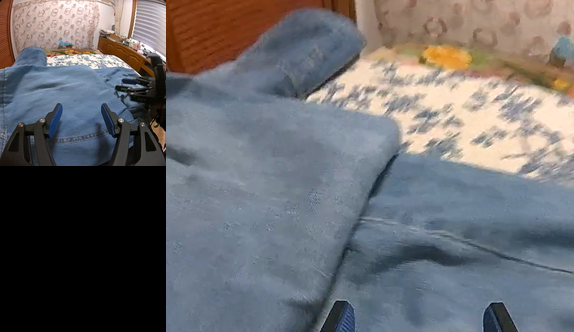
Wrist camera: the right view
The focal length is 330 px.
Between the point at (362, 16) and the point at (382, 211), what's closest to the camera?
The point at (382, 211)
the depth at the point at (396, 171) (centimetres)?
19.5 cm
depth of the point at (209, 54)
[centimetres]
85.2 cm
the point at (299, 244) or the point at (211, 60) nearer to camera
The point at (299, 244)
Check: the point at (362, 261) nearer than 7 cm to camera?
No
